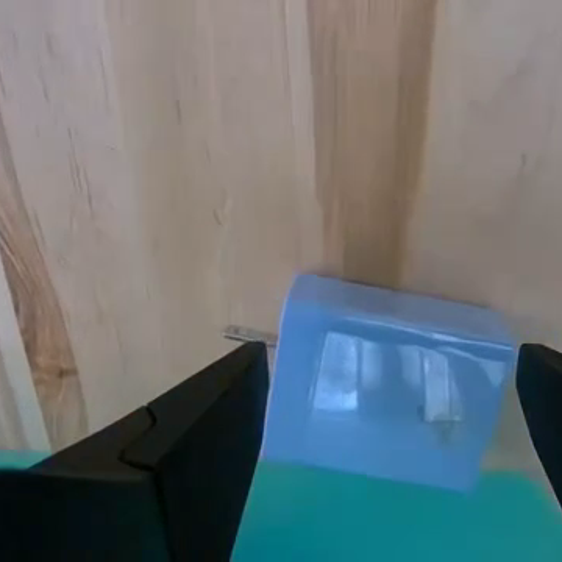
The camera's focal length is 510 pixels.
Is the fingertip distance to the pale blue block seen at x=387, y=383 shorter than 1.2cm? no
